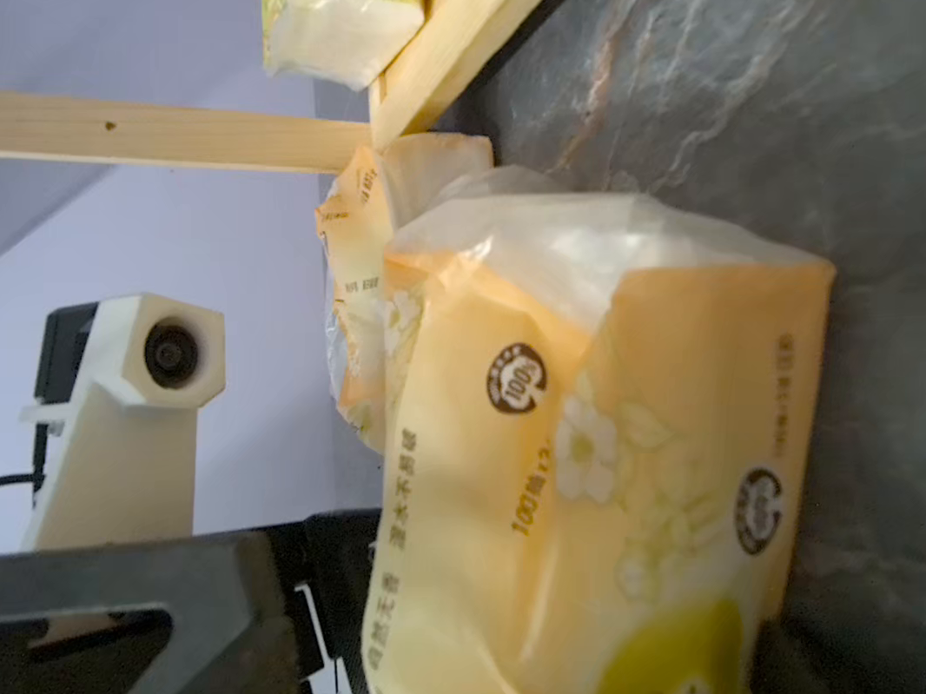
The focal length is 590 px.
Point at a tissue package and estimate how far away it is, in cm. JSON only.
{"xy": [605, 347], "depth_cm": 7.4}
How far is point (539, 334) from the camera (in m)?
0.087
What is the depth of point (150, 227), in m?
0.549
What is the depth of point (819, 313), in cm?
8.3
